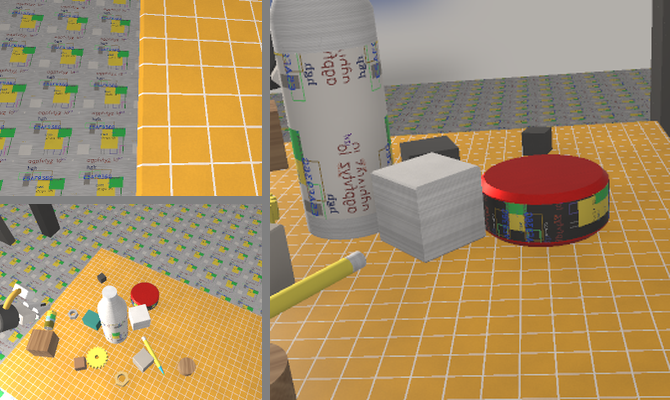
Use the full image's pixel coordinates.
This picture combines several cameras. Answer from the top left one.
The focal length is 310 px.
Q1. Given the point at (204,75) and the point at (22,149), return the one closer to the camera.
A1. point at (204,75)

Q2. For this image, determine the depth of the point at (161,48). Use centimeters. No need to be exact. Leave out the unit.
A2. 15

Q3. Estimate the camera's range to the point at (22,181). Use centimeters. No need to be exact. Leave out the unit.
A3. 94

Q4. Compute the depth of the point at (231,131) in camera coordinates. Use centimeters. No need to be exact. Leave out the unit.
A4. 12

